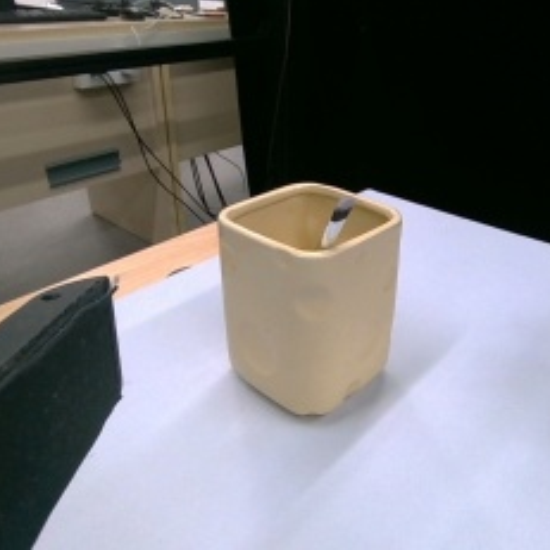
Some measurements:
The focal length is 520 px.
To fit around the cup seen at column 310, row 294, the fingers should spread 9.5 cm.
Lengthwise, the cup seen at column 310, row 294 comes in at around 13.6 cm.
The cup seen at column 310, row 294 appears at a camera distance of 25.0 cm.
